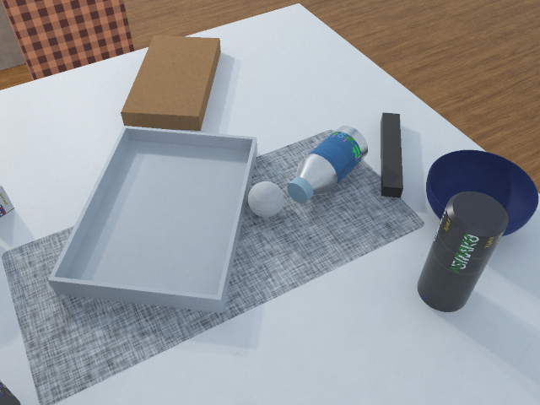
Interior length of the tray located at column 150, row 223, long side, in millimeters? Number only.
239
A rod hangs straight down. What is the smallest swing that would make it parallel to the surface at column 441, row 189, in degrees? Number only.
51
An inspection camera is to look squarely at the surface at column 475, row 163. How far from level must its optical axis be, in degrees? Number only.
18
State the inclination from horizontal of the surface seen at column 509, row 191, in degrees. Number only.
51
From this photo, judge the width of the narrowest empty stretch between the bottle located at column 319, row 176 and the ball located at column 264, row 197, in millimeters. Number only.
8
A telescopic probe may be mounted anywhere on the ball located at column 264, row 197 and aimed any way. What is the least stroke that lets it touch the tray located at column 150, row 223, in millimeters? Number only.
5
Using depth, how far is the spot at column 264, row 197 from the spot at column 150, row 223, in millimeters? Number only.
139
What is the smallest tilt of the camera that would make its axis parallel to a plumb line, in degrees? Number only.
42
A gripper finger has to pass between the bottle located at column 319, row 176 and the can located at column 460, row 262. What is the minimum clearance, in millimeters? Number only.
144
